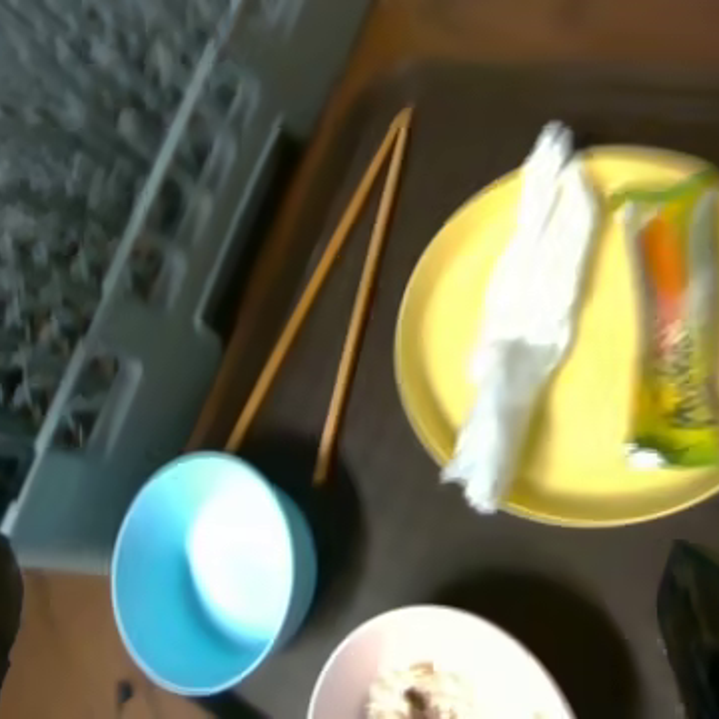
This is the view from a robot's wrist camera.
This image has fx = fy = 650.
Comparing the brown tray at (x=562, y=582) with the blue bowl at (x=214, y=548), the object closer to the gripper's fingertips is the brown tray.
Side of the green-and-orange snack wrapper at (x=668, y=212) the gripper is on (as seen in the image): left
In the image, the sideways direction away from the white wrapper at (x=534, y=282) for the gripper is left.
